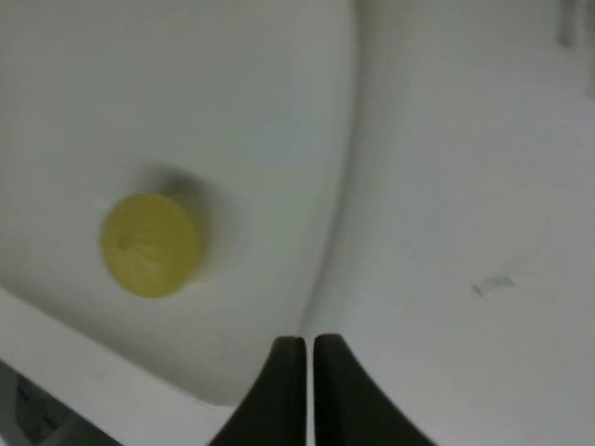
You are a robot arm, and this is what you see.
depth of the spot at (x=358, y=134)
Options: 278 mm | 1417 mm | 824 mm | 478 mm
278 mm
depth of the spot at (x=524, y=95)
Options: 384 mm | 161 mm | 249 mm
249 mm
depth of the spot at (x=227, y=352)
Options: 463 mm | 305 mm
305 mm
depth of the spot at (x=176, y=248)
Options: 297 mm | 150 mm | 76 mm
297 mm
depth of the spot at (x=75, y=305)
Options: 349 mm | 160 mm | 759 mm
349 mm
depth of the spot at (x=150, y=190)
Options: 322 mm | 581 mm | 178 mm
322 mm
